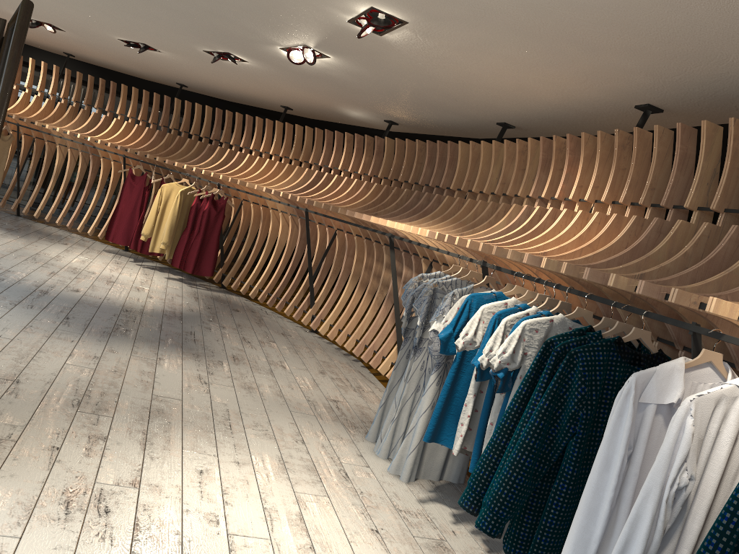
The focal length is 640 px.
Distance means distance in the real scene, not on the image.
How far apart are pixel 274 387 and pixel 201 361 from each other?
65 centimetres

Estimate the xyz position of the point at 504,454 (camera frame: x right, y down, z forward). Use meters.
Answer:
(0.58, 0.81, 2.75)

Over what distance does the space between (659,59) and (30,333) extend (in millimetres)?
4536

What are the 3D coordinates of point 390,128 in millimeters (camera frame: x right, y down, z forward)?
(265, -1719, 7968)

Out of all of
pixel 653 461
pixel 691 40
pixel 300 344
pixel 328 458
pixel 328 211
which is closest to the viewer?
pixel 653 461

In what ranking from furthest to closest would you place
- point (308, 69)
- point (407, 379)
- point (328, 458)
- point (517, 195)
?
1. point (308, 69)
2. point (517, 195)
3. point (407, 379)
4. point (328, 458)

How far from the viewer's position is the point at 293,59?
586cm

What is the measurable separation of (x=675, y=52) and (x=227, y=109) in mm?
9736

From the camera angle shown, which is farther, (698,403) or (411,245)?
(411,245)

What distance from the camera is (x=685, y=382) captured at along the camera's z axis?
7.73 feet

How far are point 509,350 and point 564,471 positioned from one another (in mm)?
598

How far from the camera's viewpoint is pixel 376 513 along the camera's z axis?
340cm

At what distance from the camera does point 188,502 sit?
116 inches

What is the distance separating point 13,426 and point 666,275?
133 inches

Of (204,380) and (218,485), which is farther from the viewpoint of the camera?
(204,380)

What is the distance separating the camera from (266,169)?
9.03m

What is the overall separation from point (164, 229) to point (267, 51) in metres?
3.40

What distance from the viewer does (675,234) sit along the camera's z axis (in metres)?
3.48

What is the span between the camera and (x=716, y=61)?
3315 millimetres

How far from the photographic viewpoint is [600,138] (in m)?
4.31

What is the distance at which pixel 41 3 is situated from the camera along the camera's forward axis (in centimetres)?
699

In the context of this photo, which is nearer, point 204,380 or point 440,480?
point 440,480

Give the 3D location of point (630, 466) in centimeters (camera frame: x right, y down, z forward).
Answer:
(93, 72, 229)
